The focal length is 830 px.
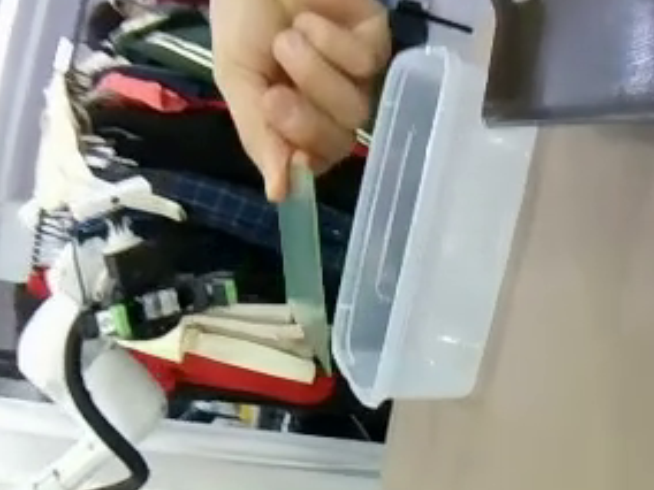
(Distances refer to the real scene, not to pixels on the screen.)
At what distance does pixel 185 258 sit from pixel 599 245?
1489 mm

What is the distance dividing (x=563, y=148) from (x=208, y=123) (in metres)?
1.309

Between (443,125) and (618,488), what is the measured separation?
32.8 centimetres

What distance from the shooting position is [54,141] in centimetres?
196.1

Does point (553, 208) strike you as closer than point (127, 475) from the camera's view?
Yes

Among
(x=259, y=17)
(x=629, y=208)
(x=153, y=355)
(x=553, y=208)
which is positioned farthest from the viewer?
(x=153, y=355)

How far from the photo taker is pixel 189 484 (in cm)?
197.7

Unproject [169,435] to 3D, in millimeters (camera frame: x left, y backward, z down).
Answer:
(443, -2230, 514)

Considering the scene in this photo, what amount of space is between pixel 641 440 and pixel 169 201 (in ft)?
5.013

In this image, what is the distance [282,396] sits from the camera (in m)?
2.173

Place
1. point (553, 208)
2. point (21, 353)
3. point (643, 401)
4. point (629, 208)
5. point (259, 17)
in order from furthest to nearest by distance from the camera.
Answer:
1. point (21, 353)
2. point (553, 208)
3. point (629, 208)
4. point (643, 401)
5. point (259, 17)

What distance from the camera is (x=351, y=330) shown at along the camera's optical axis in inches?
35.04

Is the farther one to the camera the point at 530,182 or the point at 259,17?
the point at 530,182

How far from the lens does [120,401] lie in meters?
0.862

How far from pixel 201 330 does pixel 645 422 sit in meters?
1.607

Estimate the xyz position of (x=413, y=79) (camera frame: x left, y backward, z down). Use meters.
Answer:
(-0.083, -0.819, -0.167)

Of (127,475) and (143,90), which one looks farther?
(143,90)

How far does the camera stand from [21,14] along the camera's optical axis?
18.633 feet

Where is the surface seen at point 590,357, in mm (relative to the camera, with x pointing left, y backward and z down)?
(-187, -567, 79)

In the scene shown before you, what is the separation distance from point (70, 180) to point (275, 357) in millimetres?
674

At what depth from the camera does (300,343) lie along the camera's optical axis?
6.862ft

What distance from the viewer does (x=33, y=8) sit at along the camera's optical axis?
6034mm

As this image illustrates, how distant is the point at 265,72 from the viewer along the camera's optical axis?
14.61 inches
